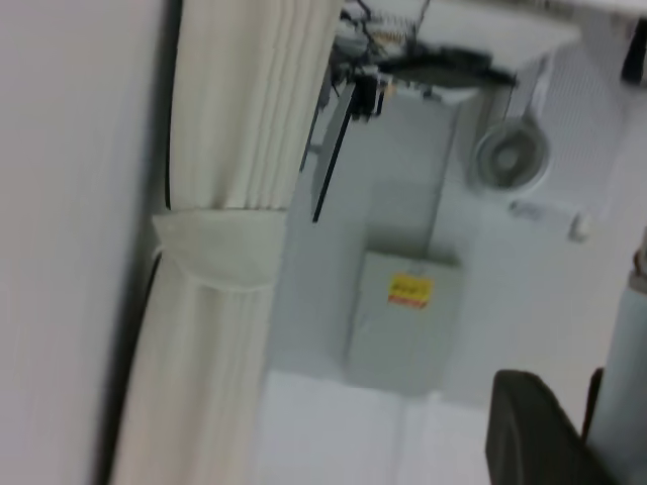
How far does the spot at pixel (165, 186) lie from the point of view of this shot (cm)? 75.4
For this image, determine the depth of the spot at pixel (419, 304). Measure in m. 2.942
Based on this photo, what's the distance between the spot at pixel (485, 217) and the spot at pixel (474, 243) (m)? 0.130
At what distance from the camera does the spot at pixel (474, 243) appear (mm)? 2928
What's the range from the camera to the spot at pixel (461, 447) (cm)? 310.6
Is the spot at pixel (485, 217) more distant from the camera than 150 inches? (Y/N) N
